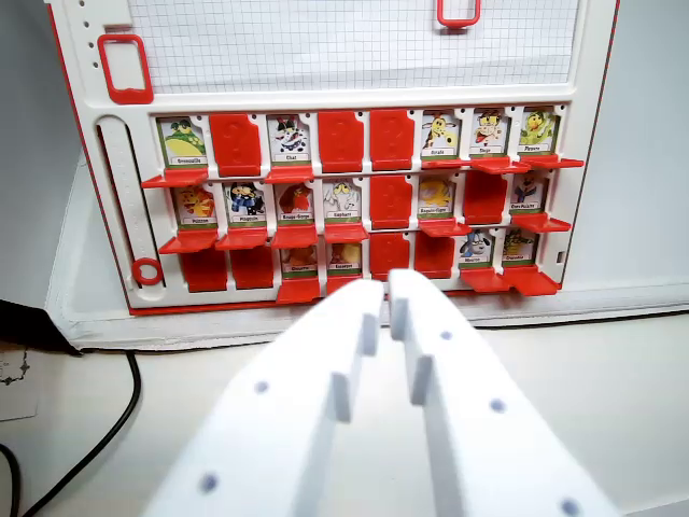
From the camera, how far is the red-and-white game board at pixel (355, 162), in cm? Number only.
23.7
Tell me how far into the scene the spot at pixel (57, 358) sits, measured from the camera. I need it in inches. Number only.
10.8
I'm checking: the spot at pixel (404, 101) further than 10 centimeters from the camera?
Yes.
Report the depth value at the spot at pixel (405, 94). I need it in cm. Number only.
22.6
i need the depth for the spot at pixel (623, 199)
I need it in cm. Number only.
27.1
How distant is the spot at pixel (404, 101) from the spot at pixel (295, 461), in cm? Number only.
21.3
